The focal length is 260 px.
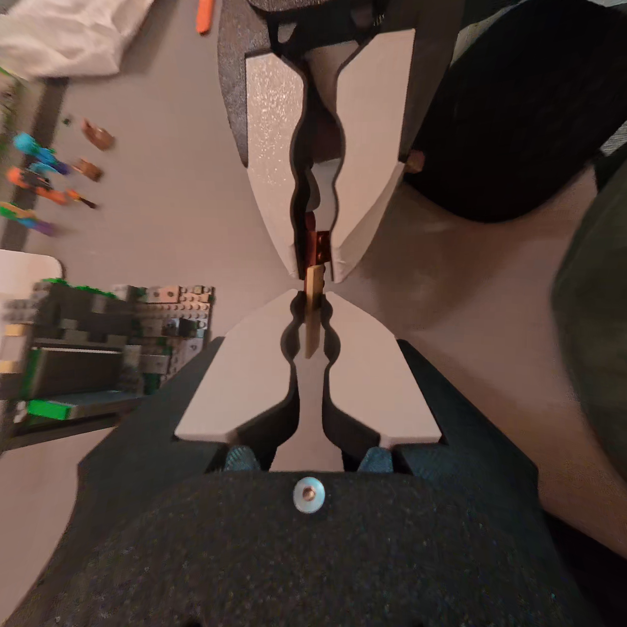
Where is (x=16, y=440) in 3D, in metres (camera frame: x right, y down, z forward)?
(-0.193, 0.083, 0.171)

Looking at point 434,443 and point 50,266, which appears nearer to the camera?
point 434,443

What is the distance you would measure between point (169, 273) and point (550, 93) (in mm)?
342

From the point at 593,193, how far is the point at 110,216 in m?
0.44

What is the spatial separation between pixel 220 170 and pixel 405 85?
0.23 m

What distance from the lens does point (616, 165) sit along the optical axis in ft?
0.63

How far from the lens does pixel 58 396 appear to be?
188 millimetres

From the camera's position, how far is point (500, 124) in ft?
0.64

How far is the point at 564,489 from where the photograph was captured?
0.520 feet

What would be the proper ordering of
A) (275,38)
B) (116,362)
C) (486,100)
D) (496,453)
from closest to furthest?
1. (496,453)
2. (275,38)
3. (486,100)
4. (116,362)

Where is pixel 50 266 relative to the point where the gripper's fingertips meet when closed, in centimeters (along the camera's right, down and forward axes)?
(-29.2, -4.4, 15.0)

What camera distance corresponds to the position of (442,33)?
0.288 feet

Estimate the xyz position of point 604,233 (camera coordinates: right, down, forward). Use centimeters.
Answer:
(16.3, -4.5, 14.7)

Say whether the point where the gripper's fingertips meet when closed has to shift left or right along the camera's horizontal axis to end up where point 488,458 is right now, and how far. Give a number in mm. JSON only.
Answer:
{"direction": "right", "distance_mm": 41}

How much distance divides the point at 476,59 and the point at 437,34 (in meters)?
0.18

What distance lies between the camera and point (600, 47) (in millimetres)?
188

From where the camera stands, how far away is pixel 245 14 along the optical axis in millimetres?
105

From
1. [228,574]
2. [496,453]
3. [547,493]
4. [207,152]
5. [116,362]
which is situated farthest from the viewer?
[207,152]

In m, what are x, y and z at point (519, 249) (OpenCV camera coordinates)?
(0.150, -0.047, 0.192)

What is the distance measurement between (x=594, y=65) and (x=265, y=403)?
1.029ft

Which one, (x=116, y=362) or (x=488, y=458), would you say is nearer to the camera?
(x=488, y=458)

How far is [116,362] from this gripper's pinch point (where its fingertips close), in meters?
0.20

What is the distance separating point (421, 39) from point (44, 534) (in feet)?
1.39

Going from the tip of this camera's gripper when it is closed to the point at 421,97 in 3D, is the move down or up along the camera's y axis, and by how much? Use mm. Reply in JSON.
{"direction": "up", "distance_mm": 68}

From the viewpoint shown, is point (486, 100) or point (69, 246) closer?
point (486, 100)

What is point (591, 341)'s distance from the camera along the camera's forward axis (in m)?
0.15

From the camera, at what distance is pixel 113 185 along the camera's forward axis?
301mm
